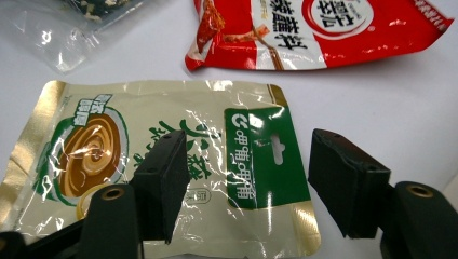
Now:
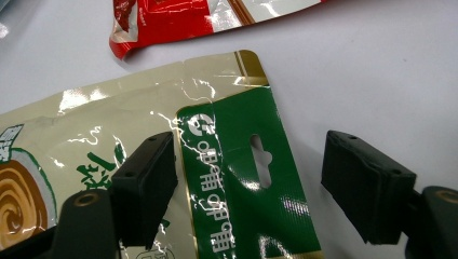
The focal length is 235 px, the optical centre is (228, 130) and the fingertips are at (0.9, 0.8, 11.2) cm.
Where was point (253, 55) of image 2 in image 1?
[279, 89]
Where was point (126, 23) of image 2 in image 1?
[201, 49]
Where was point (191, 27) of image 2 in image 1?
[242, 62]
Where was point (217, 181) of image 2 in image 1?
[246, 156]
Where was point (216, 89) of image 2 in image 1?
[252, 102]
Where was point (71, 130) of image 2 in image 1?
[150, 104]
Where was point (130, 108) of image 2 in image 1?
[192, 100]
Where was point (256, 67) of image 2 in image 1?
[280, 96]
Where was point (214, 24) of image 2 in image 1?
[257, 64]
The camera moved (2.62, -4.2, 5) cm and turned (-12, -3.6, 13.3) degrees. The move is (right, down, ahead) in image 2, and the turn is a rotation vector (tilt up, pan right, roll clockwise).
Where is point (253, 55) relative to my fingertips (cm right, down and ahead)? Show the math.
In image 1: (279, 89)
Lens distortion: small
Without the rotation = (279, 89) rotated by (12, 3.6, -13.3) degrees = (281, 21)
Parallax in y = 21 - 55 = -34 px
Pixels from centre = 21 - 130 = -109 px
Depth = (focal length * move down - pixels from centre * move ahead) / parallax = (235 * (-4.2) - (-109) * 5) / (-34) = (-987 - (-545)) / (-34) = -442 / (-34) = 13.0 cm
Right of the camera = (x - centre x) * depth / focal length = (253 - 228) * 13.0 / 235 = 1.4 cm
Down from the camera = (y - centre y) * depth / focal length = (55 - 130) * 13.0 / 235 = -4.1 cm
Offset = (right, down, depth) - fingertips = (1.4, -4.1, 13.0) - (0.9, 0.8, 11.2) = (0.5, -4.9, 1.8) cm
Between the fingers? no
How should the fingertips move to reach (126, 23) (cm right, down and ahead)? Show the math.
In image 1: (201, 49)
Lens distortion: small
Without the rotation = (201, 49) rotated by (12, 3.6, -13.3) degrees = (188, -2)
Parallax in x = 188 - 126 = 62 px
Pixels from centre = 188 - 228 = -40 px
Depth = (focal length * move right - pixels from centre * move ahead) / parallax = (235 * 2.62 - (-40) * 5) / 62 = (615.7 - (-200)) / 62 = 815.7 / 62 = 13.2 cm
Right of the camera = (x - centre x) * depth / focal length = (126 - 228) * 13.2 / 235 = -5.7 cm
Down from the camera = (y - centre y) * depth / focal length = (23 - 130) * 13.2 / 235 = -6.0 cm
Offset = (right, down, depth) - fingertips = (-5.7, -6.0, 13.2) - (0.9, 0.8, 11.2) = (-6.6, -6.8, 2.0) cm
Between the fingers? no
